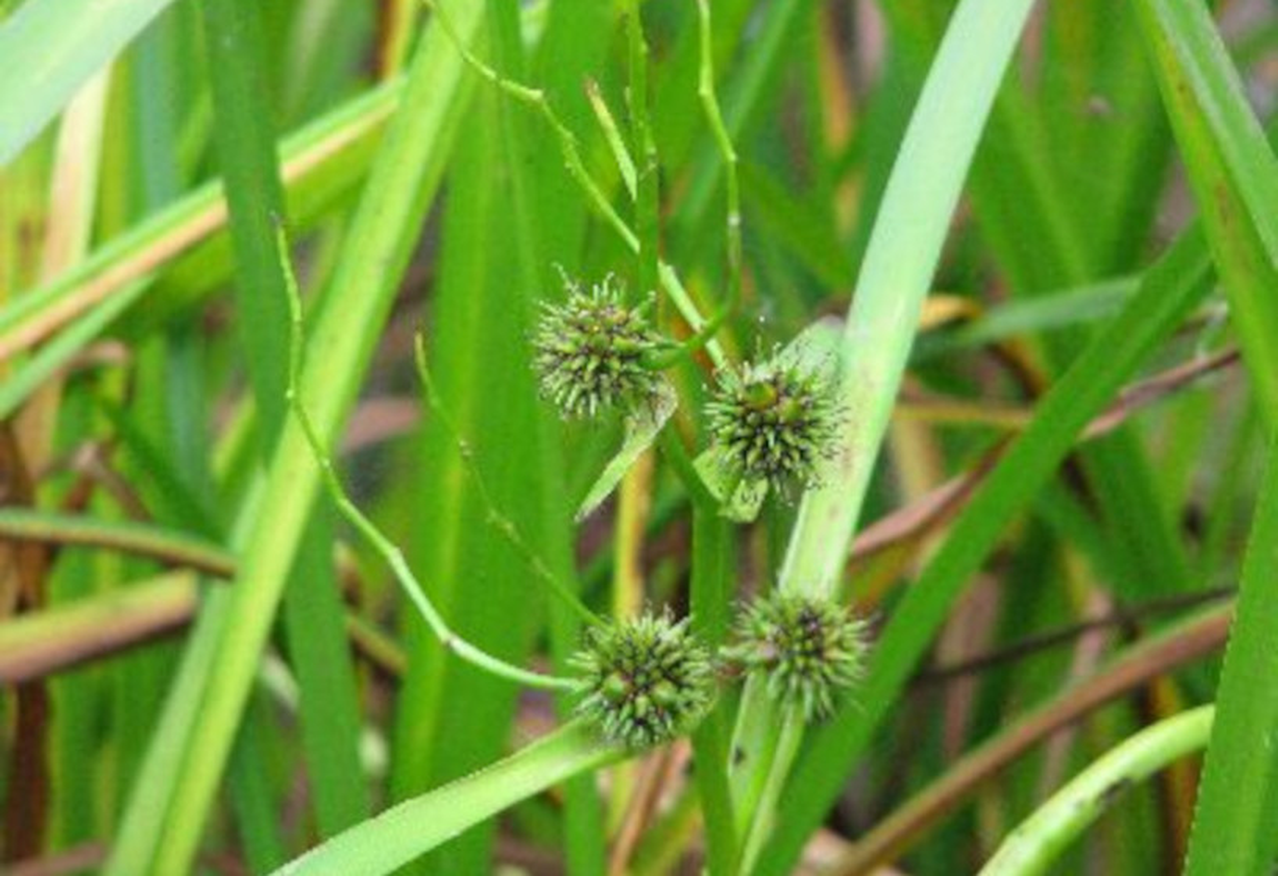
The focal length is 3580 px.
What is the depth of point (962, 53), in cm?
57.4
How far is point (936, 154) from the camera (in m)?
0.567
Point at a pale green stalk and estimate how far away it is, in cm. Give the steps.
Pixel: (376, 532)
Edges: (279, 244), (529, 685)
Span in pixels = √((529 - 279)² + (685 - 244)²) = 507 px
Physical span ≈ 7.3 cm
Depth = focal length × physical span / span in pixels = 3580 × 7.3 / 507 = 51.5 cm
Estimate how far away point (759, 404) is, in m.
0.472
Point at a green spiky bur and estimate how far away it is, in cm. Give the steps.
Pixel: (645, 679)
Edges: (579, 682), (714, 676)
Span in pixels = √((714 - 579)² + (682 - 676)²) = 135 px
Physical span ≈ 1.8 cm
Depth = focal length × physical span / span in pixels = 3580 × 1.8 / 135 = 47.7 cm
